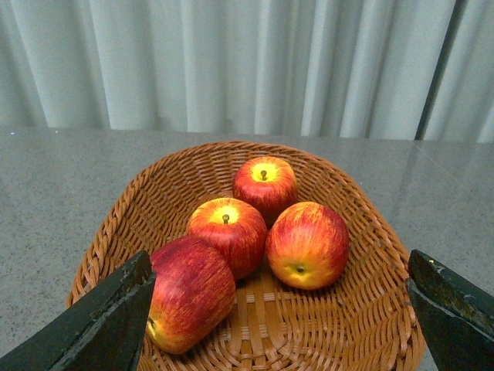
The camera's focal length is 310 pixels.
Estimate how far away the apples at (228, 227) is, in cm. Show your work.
Actual size ≈ 6.9 cm
Edge pixels: (203, 204), (262, 259)
Apparent size = √((262 - 203)² + (259 - 204)²) = 81 px
Distance from the camera = focal length × actual size / apparent size = 310 × 6.9 / 81 = 26.4 cm
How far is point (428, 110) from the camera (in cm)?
62.0
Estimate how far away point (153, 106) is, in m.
0.645
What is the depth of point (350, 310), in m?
0.241
